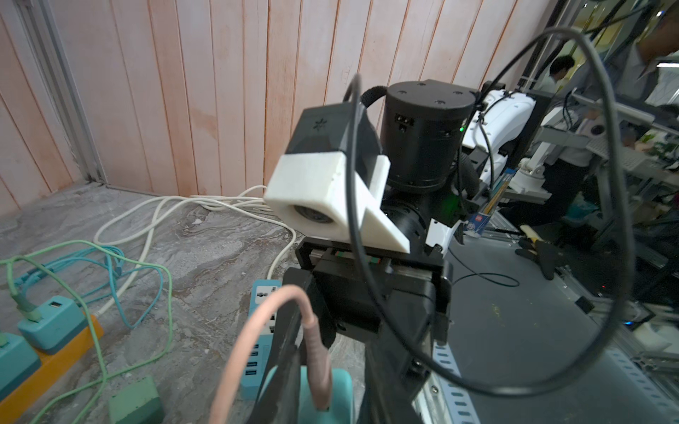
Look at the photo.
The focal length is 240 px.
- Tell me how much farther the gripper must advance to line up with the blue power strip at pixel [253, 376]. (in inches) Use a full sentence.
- Measured along the approach axis, the fingertips are short of the blue power strip at pixel [253, 376] by 4.5 inches.
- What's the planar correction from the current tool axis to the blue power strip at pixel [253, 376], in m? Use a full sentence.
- The alignment correction needed for the blue power strip at pixel [253, 376] in the gripper's frame is 0.098 meters left and 0.205 meters down.
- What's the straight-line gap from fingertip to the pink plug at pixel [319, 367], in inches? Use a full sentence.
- The distance from the fingertips to the pink plug at pixel [319, 367] is 0.4 inches.
